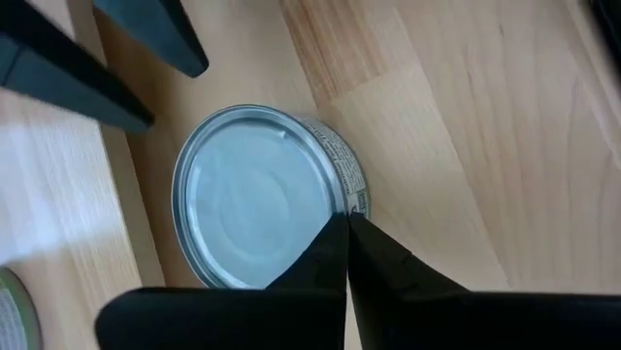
i need the depth for the spot at (245, 181)
[cm]

Roughly 11.6 cm.

distance camera the spot at (294, 177)
[cm]

About 10.8 cm.

From the camera, how far is the spot at (284, 248) in cm?

Estimated at 11.0 cm.

Under 8 cm from the camera, the spot at (380, 148)?

no

Tell me which of the spot at (59, 204) and the spot at (296, 205) is more distant from the lens.

The spot at (59, 204) is the farther one.

Looking at this photo, what's the depth of the spot at (58, 331) in cm?

17.5 cm, roughly.

